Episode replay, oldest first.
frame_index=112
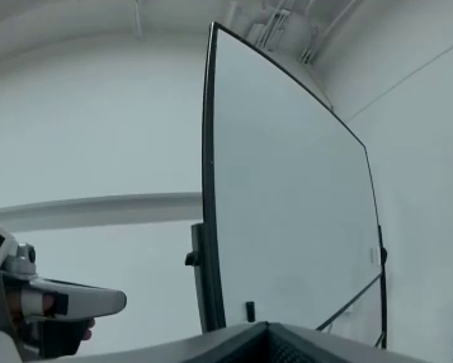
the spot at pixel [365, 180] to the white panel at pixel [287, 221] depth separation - 22 inches
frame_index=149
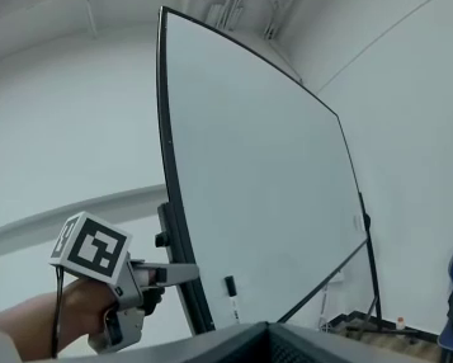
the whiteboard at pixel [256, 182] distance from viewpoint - 19 inches
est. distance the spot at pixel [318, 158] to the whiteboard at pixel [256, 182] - 18 inches
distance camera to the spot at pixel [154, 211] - 49 inches
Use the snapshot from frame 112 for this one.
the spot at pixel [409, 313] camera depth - 28 inches
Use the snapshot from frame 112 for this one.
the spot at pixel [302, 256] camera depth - 17 inches
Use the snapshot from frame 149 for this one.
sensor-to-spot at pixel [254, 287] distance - 14 inches
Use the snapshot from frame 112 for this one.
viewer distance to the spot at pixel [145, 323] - 40 inches
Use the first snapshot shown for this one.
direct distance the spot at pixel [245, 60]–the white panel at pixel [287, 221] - 19 inches
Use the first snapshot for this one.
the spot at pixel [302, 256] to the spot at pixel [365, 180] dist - 35 inches
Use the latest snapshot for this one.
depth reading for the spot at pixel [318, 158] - 31 inches
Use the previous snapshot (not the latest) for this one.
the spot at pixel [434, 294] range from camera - 23 inches
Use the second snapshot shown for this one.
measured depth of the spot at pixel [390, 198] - 40 inches
